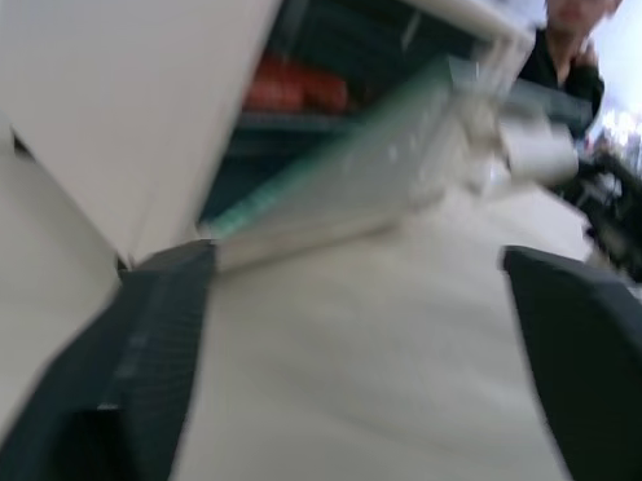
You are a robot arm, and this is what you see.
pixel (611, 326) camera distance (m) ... 0.069
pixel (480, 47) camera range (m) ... 0.325
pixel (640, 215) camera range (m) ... 0.320
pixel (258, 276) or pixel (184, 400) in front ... pixel (184, 400)
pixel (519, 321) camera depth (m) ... 0.093
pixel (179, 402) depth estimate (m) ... 0.078
